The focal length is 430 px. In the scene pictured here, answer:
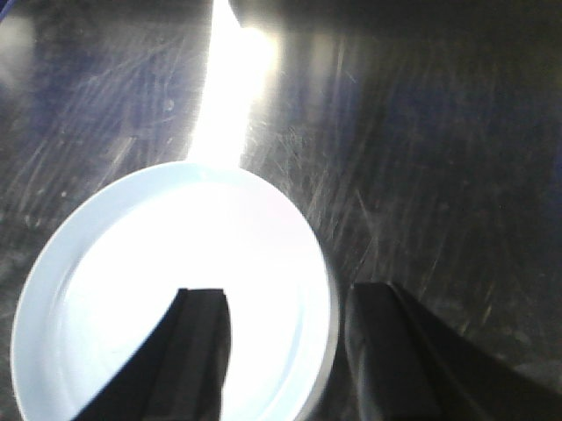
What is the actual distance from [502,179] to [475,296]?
75mm

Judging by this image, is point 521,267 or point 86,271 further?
point 86,271

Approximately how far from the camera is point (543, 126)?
0.895 ft

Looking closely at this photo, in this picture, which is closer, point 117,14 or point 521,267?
point 521,267

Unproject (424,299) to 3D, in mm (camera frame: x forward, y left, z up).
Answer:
(245, -81, -58)

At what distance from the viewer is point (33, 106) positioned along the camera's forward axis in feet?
1.28

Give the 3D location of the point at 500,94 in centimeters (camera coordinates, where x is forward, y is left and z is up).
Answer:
(29.1, -14.6, 6.8)

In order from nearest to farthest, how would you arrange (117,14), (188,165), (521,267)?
(521,267) → (188,165) → (117,14)

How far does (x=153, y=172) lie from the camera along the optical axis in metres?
0.30

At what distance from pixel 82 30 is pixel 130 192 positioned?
8.39 inches

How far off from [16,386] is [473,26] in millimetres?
382

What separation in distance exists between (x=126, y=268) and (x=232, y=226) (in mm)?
75

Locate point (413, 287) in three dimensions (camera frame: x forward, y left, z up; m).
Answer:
(0.249, -0.076, -0.052)

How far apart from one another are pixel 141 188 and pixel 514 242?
0.772 feet

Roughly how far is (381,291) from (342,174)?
190 mm

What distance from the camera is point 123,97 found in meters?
0.37

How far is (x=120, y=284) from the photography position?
0.28 metres

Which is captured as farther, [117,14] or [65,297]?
[117,14]

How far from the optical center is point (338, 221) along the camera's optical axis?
27.7 cm

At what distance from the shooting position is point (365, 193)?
28.1cm

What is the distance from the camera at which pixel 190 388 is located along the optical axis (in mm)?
77

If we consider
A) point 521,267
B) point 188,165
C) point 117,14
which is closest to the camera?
point 521,267

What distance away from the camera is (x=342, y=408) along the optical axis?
23.3 centimetres
